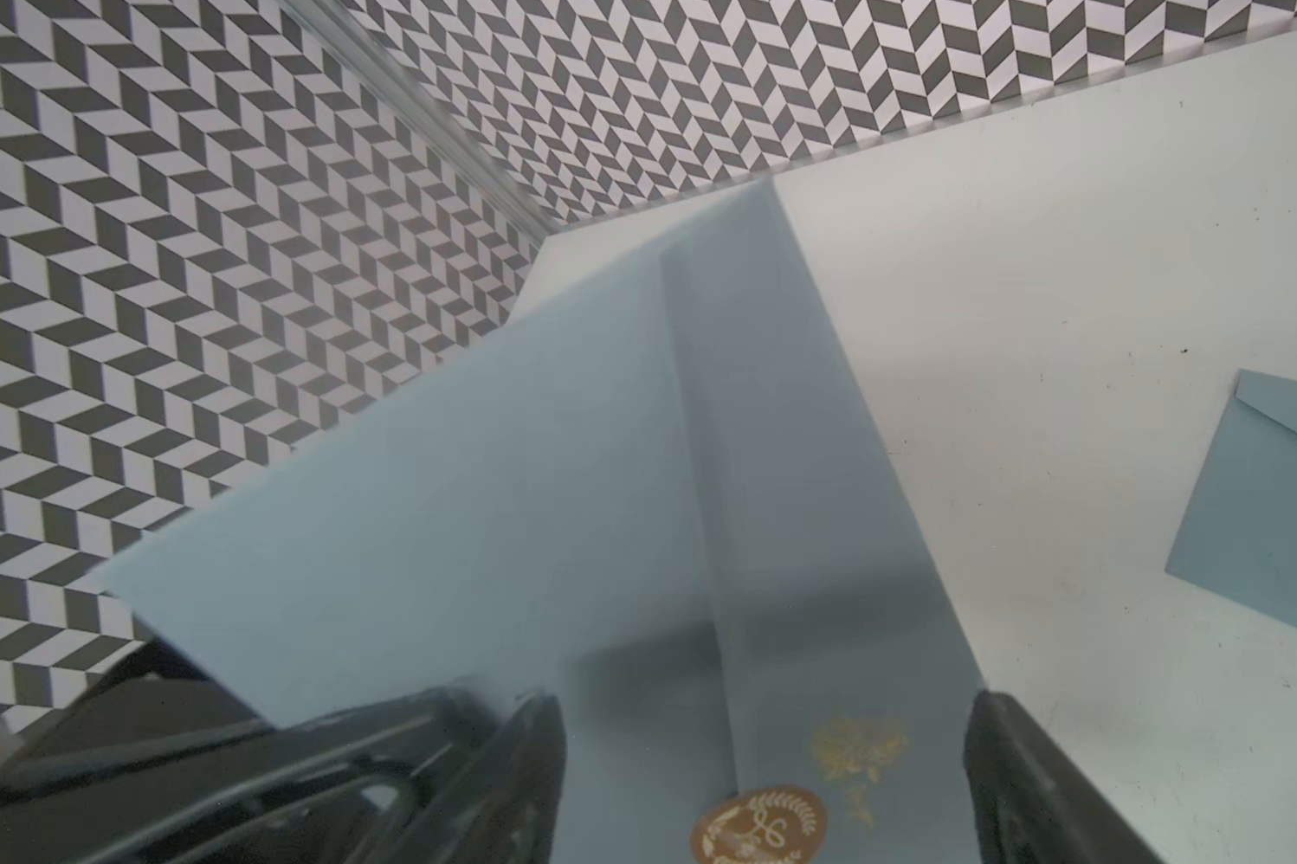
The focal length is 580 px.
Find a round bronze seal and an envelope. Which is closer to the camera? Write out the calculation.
Round bronze seal: at (758, 831), depth ≈ 10.8 cm
Envelope: at (492, 493), depth ≈ 8.1 cm
Depths: 8.1 < 10.8
Closer to the camera: envelope
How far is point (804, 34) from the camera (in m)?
0.470
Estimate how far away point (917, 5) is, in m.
0.430
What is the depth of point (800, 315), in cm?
7.6
